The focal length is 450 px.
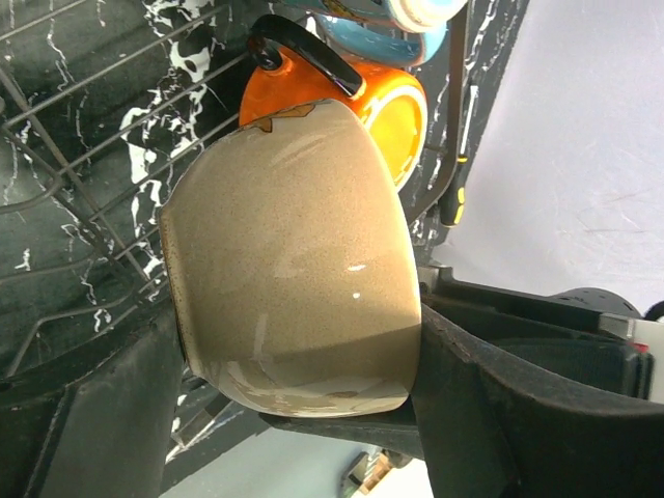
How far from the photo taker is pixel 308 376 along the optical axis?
118 millimetres

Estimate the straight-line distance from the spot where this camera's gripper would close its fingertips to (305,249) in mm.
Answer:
41

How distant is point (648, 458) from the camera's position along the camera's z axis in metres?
0.050

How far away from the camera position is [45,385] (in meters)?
0.071

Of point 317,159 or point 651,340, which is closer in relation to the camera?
point 317,159

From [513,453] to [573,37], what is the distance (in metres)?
0.648

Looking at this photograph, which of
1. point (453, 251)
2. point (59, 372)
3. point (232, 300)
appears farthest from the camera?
point (453, 251)

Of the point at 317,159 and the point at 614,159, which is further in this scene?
the point at 614,159

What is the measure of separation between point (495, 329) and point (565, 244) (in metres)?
0.535

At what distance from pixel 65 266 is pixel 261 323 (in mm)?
199

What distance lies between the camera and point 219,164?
0.393ft

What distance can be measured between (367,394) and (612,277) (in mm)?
610

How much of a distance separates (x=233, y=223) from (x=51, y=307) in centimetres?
21.0

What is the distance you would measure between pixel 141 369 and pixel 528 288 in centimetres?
67.8

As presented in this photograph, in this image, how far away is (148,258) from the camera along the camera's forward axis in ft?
0.985

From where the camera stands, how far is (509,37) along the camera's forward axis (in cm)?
58.8

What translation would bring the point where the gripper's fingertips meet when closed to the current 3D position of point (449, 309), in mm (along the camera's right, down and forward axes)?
(61, 6, 40)

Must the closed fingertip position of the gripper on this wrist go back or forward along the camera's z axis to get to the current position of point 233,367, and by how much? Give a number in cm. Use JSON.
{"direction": "back", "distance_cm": 3.2}

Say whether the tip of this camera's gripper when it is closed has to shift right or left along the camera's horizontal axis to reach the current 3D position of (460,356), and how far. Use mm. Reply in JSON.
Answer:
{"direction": "right", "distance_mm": 40}

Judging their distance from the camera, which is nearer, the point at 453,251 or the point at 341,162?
the point at 341,162

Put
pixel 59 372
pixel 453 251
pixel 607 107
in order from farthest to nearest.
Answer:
1. pixel 453 251
2. pixel 607 107
3. pixel 59 372

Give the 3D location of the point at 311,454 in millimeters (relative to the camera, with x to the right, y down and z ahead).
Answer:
(-33, 326, 705)

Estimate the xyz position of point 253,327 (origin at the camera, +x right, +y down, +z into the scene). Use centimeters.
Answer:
(-2.0, 2.0, 11.4)

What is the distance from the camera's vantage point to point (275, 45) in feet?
0.788

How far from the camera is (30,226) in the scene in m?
0.230

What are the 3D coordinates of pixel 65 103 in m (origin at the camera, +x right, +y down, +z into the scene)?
(-0.135, -0.074, 0.218)

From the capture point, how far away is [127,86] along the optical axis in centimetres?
23.9
